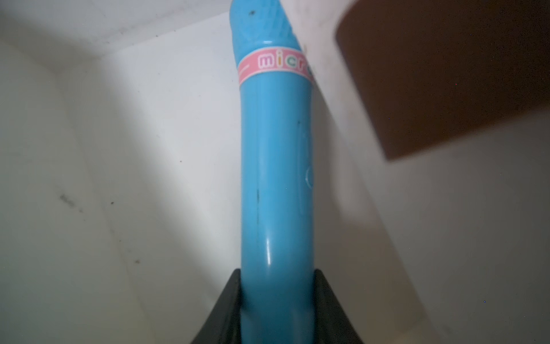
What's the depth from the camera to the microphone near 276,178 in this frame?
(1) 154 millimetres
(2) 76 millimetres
2

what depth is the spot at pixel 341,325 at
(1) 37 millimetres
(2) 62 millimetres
2

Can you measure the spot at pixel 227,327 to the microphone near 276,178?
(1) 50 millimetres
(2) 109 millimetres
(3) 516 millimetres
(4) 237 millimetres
1

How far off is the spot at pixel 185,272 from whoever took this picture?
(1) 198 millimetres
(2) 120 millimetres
2

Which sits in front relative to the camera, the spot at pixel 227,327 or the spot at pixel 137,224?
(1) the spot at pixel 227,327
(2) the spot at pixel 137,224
1

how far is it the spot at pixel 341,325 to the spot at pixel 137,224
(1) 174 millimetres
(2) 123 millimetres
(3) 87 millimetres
2

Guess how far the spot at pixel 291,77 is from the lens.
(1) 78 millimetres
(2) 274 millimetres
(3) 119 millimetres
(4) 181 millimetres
1

